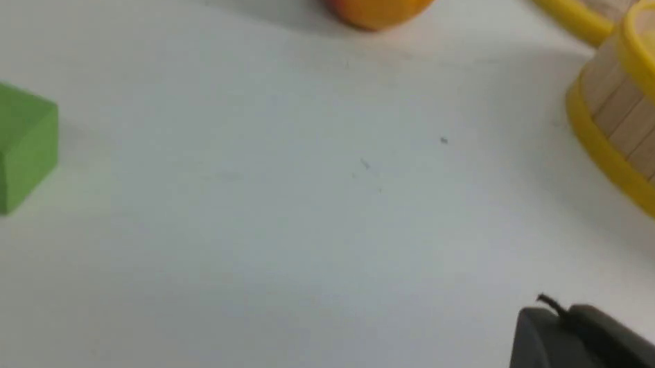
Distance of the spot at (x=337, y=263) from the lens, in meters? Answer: 0.267 meters
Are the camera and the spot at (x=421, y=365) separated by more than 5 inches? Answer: yes
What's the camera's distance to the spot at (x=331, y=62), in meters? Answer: 0.383 meters
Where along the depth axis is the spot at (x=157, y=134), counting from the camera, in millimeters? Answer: 292 millimeters
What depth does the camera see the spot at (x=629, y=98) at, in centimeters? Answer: 37.3 centimeters
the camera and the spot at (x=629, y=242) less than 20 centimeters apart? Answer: no
